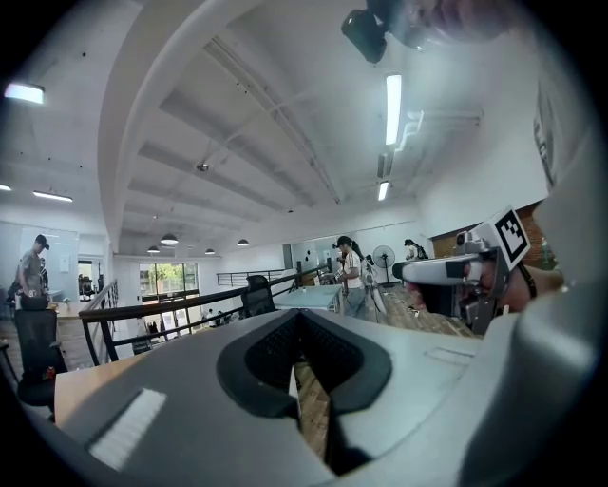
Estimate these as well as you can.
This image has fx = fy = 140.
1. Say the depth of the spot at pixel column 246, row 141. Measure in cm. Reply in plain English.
In camera coordinates, the spot at pixel column 246, row 141 has a depth of 246.1 cm.
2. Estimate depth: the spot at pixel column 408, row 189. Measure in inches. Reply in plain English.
Seen from the camera, the spot at pixel column 408, row 189 lies at a depth of 171.6 in.
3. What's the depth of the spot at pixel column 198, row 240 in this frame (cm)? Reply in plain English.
From the lens, the spot at pixel column 198, row 240 is about 640.4 cm away.
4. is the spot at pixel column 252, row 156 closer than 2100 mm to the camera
no
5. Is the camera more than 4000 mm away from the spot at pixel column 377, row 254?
yes
